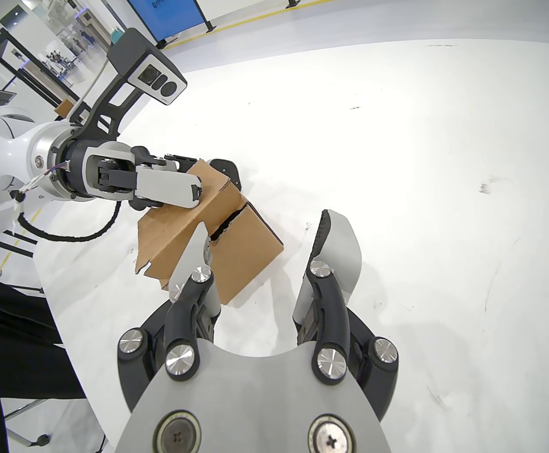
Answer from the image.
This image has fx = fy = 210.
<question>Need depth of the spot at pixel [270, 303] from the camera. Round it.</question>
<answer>Approximately 0.18 m.</answer>
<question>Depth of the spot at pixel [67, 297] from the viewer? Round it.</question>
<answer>Approximately 0.32 m.</answer>
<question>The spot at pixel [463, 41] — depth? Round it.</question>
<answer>Approximately 0.22 m.</answer>
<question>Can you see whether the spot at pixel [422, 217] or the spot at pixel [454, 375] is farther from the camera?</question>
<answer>The spot at pixel [422, 217].</answer>
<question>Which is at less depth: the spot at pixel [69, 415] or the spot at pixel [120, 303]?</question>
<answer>The spot at pixel [120, 303].</answer>
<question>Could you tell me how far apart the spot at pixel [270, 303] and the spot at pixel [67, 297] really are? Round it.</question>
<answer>Approximately 0.35 m.</answer>
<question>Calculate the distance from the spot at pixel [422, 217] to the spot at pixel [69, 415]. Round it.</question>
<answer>Approximately 1.66 m.</answer>
